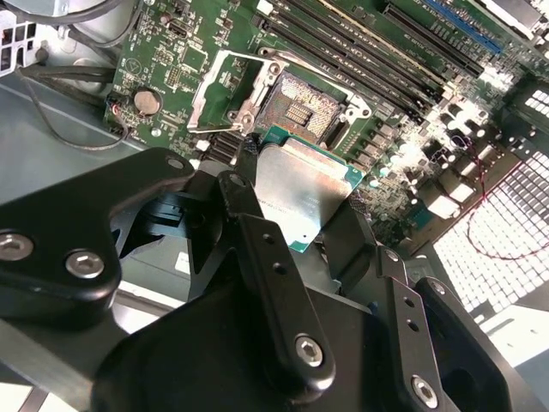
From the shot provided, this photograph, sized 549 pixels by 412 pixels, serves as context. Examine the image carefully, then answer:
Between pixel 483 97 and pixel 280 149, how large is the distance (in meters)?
0.214

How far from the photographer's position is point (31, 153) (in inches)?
9.10

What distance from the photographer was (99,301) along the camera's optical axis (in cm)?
6.0

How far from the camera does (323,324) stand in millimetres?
83

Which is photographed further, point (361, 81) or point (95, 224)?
point (361, 81)

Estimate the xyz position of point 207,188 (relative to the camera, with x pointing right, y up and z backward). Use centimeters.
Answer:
(-2.2, 0.5, -11.5)

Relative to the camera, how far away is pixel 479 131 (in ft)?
0.901

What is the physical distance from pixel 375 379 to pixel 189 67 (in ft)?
0.830

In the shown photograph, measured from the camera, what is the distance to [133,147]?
11.57 inches

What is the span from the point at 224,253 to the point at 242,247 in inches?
0.51

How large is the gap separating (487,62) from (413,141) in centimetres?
7.7

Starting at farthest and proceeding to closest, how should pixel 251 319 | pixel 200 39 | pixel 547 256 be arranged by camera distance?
pixel 200 39 > pixel 547 256 > pixel 251 319

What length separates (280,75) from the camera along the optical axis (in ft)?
0.852

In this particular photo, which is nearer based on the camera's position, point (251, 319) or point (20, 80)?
point (251, 319)

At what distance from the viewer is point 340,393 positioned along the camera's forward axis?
0.067 m

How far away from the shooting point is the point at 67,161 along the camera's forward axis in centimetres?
24.3

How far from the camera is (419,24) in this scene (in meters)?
0.238

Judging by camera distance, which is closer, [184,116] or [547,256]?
[547,256]

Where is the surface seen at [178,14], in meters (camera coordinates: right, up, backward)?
(-0.067, 0.135, -0.239)

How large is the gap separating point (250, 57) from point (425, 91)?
0.454 feet

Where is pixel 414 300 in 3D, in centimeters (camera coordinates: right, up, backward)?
(4.1, -2.8, -9.7)

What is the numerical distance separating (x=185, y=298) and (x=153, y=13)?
200mm

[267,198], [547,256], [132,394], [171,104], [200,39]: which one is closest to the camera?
[132,394]
